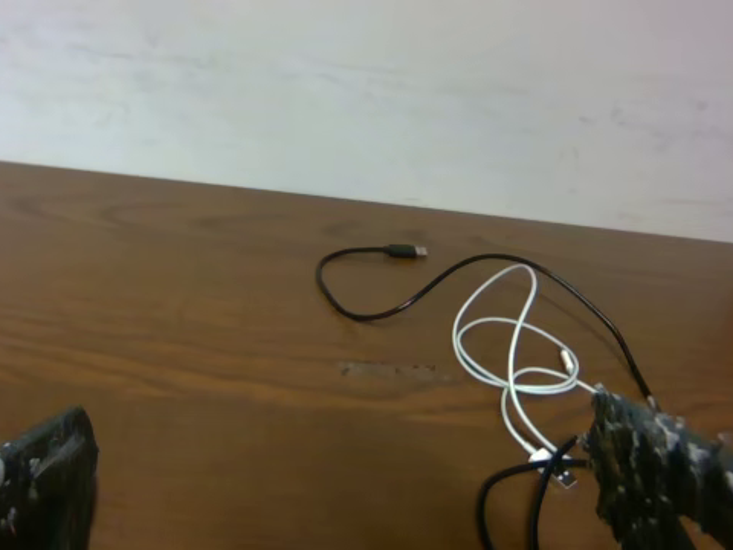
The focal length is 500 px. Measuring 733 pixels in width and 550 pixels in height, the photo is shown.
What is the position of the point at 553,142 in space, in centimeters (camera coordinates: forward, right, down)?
(56.5, 20.7, -14.7)

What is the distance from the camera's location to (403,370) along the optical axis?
362 millimetres

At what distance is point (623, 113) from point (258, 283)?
429 mm

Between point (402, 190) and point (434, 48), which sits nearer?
point (434, 48)

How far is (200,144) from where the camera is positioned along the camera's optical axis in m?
0.557

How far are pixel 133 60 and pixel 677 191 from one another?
628 millimetres

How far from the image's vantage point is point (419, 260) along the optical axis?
50.0 cm

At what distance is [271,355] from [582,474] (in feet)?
0.701

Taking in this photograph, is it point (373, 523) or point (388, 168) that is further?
point (388, 168)

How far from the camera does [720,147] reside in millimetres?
571

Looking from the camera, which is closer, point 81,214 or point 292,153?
point 81,214

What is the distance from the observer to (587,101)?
543mm

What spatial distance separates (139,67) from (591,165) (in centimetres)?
51.2

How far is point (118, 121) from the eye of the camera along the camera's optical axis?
54.1cm

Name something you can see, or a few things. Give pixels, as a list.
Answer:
- white cable (513, 350)

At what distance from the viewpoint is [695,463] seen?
73mm

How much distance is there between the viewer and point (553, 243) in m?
0.579

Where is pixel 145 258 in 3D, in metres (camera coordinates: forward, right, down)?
(0.430, -0.198, -0.014)
